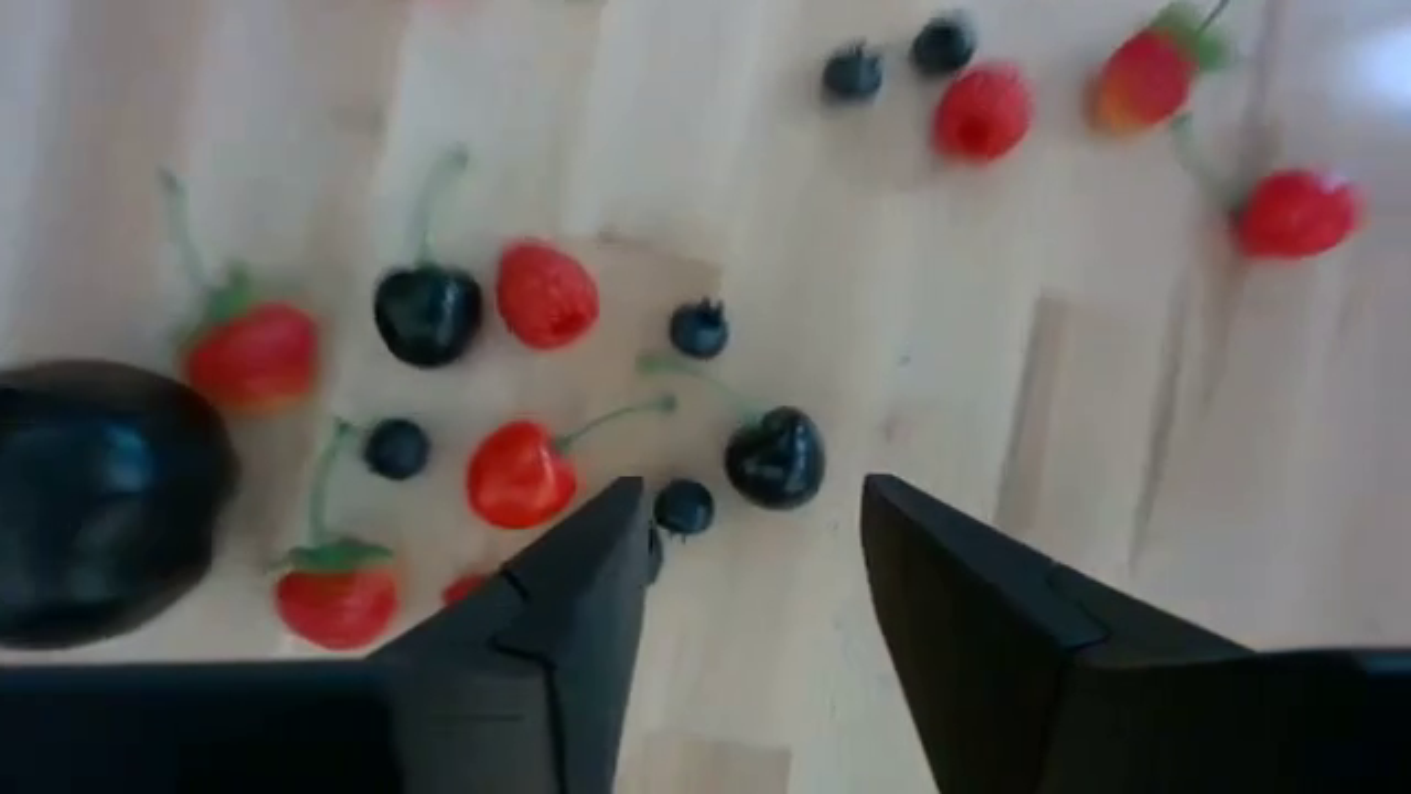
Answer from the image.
Query: Cutting the photo along a vertical line between the red cherry at column 519, row 473 and the dark cherry at column 774, row 455, which half, right or left, would the red cherry at column 519, row 473 end up in?
Result: Left
Query: Spin the picture a full turn in its own plane. Which side of the red cherry at column 519, row 473 is the dark cherry at column 774, row 455 on then, left or right?
Result: Right
